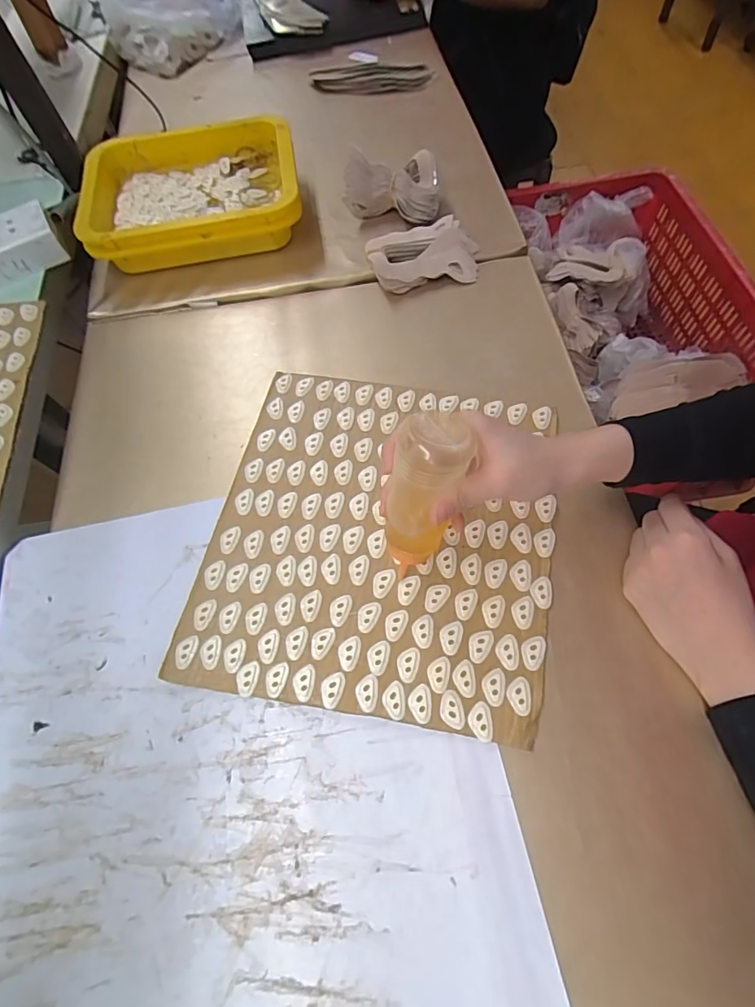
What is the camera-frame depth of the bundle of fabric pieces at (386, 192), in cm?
57.3
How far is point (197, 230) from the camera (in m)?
0.55
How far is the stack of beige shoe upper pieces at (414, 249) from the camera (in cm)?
54.3
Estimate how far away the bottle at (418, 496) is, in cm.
31.4
